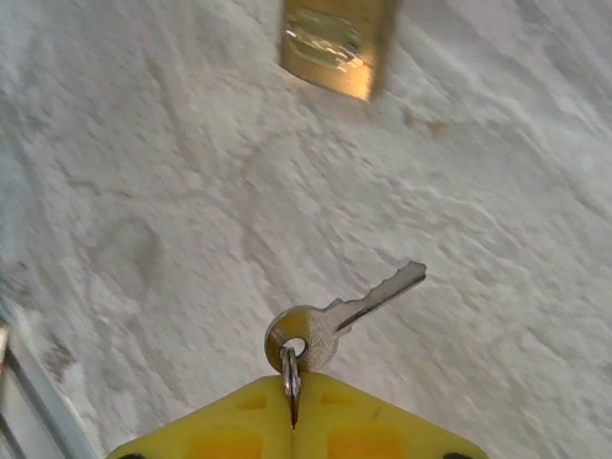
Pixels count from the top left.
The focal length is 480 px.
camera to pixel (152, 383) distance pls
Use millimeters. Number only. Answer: 169
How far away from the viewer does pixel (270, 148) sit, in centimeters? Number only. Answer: 14.2
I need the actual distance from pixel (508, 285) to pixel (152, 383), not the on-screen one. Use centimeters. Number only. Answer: 12.3
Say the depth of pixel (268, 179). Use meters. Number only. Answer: 0.143
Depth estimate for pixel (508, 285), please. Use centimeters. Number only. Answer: 11.3
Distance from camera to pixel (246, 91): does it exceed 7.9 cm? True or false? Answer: True
